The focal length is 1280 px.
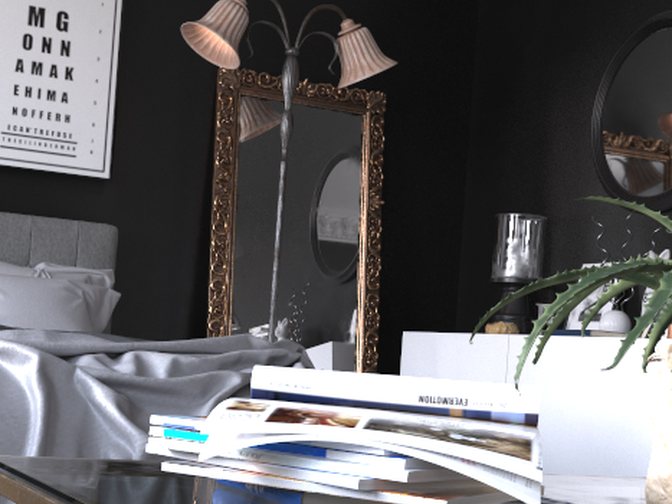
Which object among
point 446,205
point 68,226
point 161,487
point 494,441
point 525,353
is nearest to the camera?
point 525,353

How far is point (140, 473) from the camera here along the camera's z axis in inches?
59.6

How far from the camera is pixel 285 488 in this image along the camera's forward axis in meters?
1.27

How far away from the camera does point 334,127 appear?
273 inches

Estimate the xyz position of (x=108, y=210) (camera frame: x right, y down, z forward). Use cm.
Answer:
(-114, -20, 637)

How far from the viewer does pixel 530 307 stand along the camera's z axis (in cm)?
646

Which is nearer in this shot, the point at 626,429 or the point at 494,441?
the point at 494,441

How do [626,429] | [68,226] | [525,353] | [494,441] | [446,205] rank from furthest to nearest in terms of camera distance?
1. [446,205]
2. [68,226]
3. [626,429]
4. [494,441]
5. [525,353]

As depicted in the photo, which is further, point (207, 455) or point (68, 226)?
point (68, 226)

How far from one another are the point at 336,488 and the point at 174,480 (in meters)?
0.33

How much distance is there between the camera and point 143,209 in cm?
645

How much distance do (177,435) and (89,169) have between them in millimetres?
5099

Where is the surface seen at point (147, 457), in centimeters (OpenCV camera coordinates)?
(-51, 56, 343)

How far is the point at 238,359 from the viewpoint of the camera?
12.8ft

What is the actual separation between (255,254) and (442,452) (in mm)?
5476

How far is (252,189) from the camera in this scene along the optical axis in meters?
6.65

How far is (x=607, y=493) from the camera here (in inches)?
67.9

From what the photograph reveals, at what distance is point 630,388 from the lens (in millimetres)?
4943

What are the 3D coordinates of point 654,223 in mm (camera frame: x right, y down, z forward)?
(1446, -123, 5915)

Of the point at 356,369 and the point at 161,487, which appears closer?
the point at 161,487

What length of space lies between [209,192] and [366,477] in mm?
5516

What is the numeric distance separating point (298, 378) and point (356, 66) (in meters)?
4.91

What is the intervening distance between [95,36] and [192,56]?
0.53m
